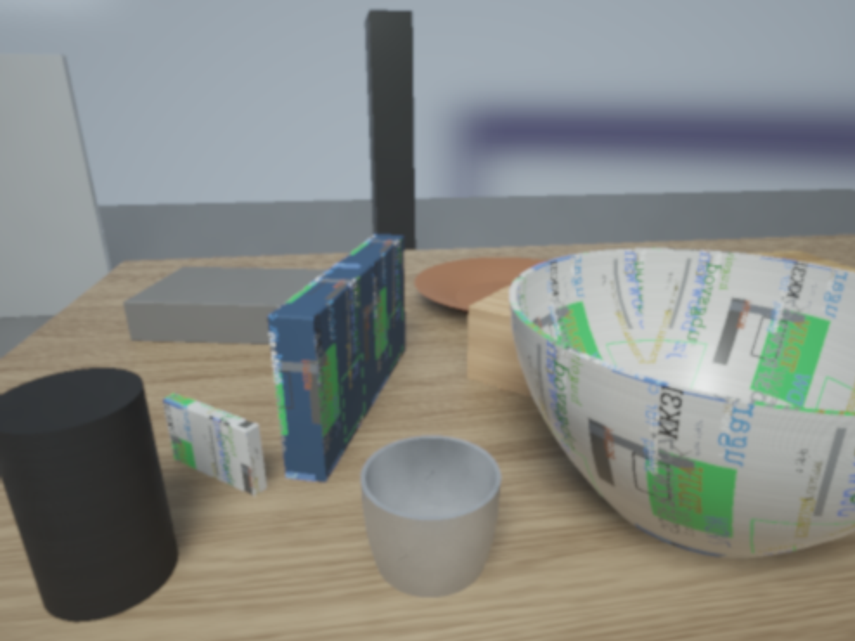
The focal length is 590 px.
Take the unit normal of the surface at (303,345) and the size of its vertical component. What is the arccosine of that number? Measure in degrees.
90
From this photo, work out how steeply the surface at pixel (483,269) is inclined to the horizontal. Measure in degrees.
23
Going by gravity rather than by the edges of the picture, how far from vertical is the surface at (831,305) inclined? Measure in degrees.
14
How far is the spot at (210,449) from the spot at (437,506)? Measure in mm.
107
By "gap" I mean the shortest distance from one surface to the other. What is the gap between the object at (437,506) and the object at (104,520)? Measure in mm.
71
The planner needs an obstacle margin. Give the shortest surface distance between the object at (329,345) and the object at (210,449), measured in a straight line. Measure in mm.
10
